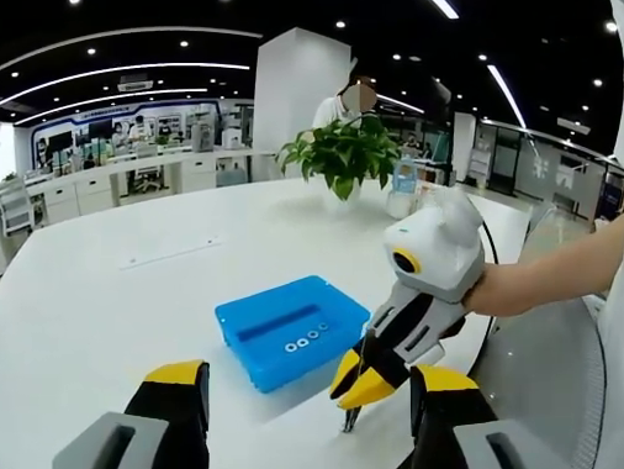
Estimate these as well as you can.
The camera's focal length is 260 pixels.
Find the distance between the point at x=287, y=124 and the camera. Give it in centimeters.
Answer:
294.3 cm
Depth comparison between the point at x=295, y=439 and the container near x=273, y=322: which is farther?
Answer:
the container near x=273, y=322
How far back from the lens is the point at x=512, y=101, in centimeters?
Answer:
320.9 cm
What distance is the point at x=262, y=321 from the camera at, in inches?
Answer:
13.9 in
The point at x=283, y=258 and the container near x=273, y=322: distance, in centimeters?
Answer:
21.4 cm
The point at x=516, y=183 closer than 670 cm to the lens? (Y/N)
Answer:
Y
